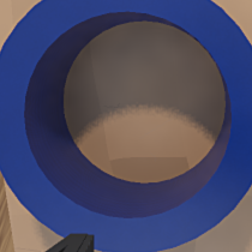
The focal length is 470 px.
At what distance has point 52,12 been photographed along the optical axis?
170 mm

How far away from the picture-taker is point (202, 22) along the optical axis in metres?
0.162

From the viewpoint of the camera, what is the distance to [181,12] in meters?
0.162

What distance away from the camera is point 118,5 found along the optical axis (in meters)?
0.166

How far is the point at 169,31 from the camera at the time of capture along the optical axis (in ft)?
0.693

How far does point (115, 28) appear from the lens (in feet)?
0.706

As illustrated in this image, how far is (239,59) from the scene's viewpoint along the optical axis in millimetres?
161

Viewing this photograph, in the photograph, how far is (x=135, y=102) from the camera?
0.219 m
